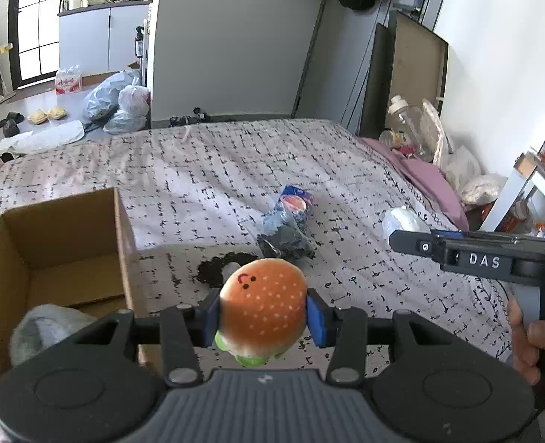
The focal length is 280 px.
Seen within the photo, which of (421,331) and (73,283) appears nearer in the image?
(421,331)

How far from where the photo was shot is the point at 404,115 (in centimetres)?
73.7

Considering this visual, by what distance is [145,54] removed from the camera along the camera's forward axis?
50.28 inches

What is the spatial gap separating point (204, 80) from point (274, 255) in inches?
53.85

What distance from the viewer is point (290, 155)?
0.56 meters

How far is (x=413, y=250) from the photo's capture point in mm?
190

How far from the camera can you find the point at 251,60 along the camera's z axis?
138.3 centimetres

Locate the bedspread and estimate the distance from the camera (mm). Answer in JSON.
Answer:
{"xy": [342, 174], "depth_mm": 545}

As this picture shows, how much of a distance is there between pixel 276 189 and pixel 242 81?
1.26 metres

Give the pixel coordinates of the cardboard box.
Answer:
[118,241]

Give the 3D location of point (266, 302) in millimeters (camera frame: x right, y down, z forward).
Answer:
(-3, 38, 129)

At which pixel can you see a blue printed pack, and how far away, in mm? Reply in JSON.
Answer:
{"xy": [292, 204], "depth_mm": 421}

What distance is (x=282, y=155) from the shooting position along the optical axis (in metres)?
0.56

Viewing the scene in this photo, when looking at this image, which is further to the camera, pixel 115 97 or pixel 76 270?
pixel 115 97

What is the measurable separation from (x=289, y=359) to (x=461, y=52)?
1149mm

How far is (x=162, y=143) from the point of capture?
513 mm

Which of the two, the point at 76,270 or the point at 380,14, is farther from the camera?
the point at 380,14

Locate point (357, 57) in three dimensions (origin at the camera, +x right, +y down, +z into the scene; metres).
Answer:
(0.437, -0.839, 1.190)

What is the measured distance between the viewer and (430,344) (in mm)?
72

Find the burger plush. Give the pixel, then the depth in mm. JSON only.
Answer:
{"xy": [263, 309], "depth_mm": 126}

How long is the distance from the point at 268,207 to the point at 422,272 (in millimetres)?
272
